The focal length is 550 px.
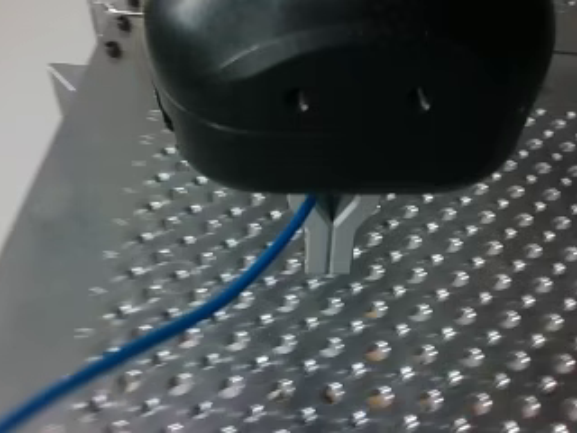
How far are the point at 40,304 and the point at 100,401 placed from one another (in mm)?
54

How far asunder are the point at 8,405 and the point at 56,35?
27.7 centimetres

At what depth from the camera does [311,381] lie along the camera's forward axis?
0.219m

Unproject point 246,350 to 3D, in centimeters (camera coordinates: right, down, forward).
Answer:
(-1.8, 5.6, 22.6)

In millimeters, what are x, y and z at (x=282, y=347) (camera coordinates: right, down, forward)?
(-3, 55, 228)

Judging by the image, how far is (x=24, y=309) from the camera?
231 mm

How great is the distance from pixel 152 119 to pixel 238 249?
0.344 feet

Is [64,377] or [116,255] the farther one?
[116,255]

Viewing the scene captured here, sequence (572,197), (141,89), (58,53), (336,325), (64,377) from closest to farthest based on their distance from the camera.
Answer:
(64,377), (336,325), (572,197), (141,89), (58,53)

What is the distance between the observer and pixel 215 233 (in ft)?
0.870

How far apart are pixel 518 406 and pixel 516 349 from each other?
26 mm

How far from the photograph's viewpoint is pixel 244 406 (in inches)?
8.30

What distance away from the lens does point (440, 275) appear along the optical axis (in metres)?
0.259

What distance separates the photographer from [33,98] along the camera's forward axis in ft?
1.114

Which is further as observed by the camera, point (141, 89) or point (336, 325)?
point (141, 89)

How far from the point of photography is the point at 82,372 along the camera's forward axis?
215 mm

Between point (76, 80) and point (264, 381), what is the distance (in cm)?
24.3

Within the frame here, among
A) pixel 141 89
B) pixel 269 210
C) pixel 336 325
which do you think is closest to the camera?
pixel 336 325

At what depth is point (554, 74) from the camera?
37.3 cm

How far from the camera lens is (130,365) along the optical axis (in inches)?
8.61

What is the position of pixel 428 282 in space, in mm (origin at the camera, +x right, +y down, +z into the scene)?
(65, 31, 255)

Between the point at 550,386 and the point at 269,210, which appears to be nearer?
the point at 550,386

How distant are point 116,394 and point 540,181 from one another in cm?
24.3
